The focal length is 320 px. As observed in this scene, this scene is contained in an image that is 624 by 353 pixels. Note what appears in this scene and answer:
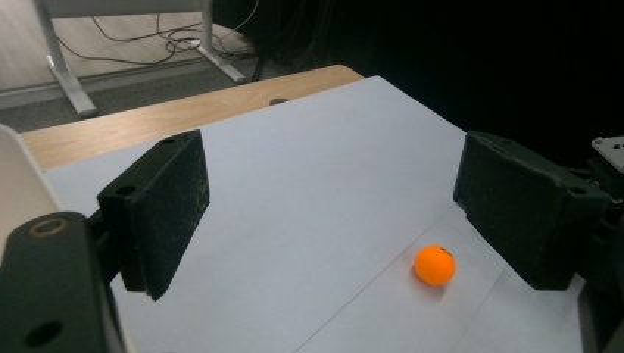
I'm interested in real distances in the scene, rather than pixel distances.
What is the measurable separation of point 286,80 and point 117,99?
129.9 centimetres

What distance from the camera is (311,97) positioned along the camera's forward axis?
1.888ft

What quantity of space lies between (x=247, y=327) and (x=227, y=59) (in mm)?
2125

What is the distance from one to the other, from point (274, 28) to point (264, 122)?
5.438 ft

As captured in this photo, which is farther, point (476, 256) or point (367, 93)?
point (367, 93)

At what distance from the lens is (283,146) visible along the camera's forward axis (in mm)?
454

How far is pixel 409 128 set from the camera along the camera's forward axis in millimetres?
578

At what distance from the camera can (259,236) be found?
13.22 inches

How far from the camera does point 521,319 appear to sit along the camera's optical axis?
1.094 ft

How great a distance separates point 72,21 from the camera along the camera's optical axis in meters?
2.023

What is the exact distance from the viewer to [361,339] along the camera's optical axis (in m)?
0.282

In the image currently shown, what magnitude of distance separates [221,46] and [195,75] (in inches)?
18.71

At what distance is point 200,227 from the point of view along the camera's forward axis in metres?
0.326

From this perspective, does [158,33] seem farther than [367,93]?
Yes

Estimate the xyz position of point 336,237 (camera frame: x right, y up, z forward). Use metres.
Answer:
(0.027, -0.068, 0.357)

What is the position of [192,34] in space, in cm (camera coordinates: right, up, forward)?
(-85.5, 101.6, 226.6)

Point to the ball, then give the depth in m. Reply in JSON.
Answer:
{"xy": [433, 265], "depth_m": 0.318}

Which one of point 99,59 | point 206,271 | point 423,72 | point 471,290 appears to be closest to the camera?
point 206,271
